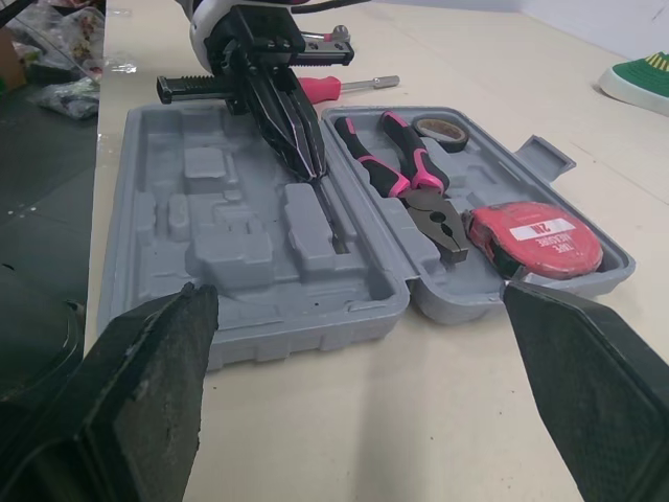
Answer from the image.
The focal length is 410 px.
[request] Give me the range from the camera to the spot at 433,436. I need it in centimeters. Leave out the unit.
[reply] 14.6
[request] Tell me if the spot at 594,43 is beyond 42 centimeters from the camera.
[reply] yes
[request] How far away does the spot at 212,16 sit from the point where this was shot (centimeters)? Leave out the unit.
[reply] 22.7
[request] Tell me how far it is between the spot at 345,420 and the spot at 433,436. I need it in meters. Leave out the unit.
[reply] 0.032
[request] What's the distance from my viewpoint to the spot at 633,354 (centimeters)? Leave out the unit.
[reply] 6.2
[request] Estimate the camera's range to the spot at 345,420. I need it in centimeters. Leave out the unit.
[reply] 14.6
